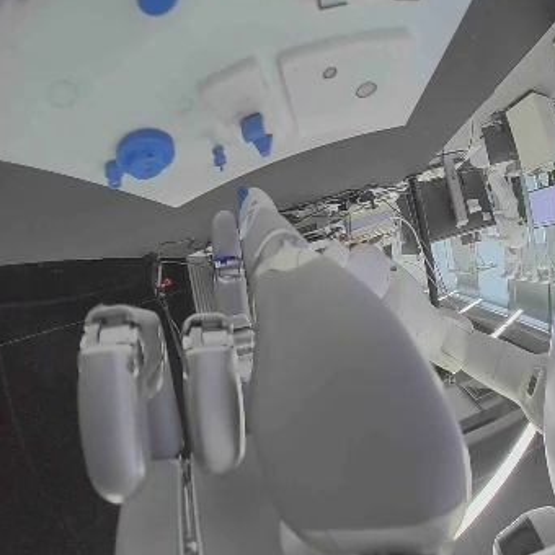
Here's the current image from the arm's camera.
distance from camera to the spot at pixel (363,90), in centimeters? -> 18.9 centimeters
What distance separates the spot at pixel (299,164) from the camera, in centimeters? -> 35.4 centimeters
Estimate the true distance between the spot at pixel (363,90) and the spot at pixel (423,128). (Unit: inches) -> 7.0 inches
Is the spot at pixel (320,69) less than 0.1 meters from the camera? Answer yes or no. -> no
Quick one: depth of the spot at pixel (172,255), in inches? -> 28.0 inches
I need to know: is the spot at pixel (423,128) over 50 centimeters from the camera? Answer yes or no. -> no
